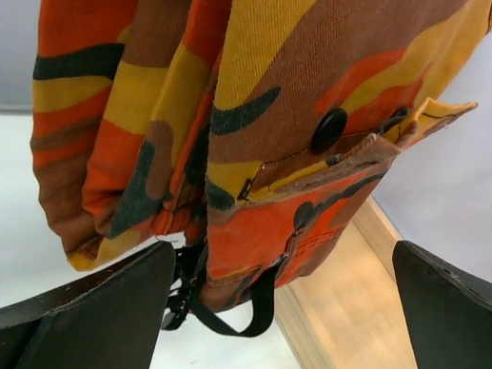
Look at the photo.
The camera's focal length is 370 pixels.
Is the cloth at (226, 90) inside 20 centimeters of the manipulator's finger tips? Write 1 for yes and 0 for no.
1
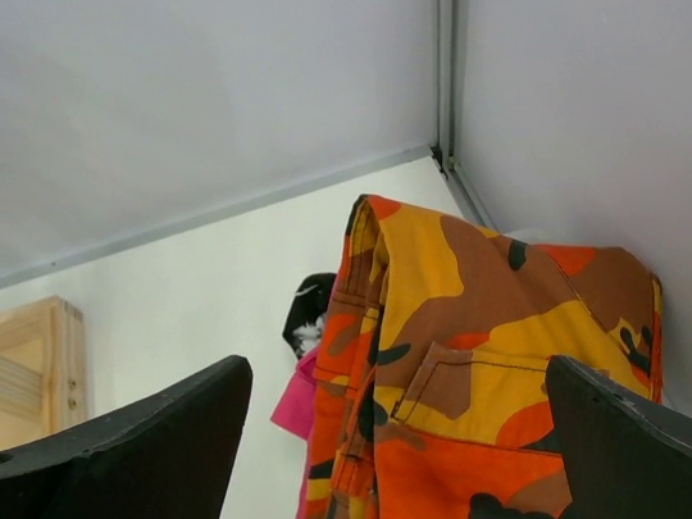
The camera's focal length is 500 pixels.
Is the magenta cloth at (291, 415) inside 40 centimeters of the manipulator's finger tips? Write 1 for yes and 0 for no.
1
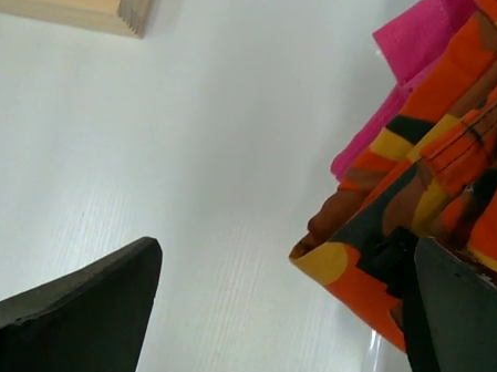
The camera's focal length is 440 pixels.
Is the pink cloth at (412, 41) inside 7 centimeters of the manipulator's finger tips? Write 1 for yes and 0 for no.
0
